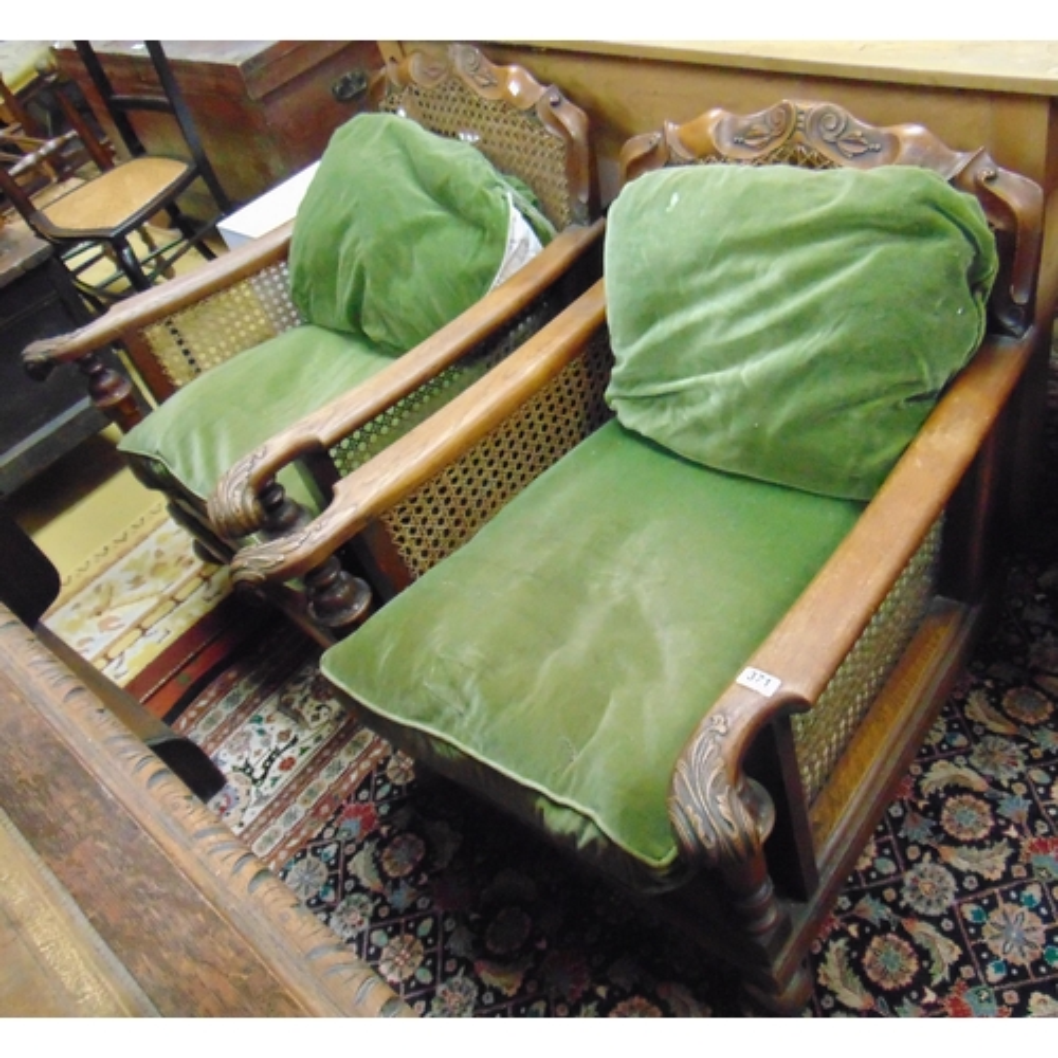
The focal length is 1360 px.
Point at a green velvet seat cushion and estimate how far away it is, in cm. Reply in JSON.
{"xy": [589, 637], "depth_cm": 156.0}
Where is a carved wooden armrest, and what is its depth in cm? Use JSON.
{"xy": [388, 386], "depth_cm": 178.8}
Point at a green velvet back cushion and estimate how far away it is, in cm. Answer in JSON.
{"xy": [792, 314], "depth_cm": 156.6}
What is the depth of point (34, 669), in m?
1.472
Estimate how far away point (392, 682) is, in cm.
159.3
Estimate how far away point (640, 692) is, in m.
1.485
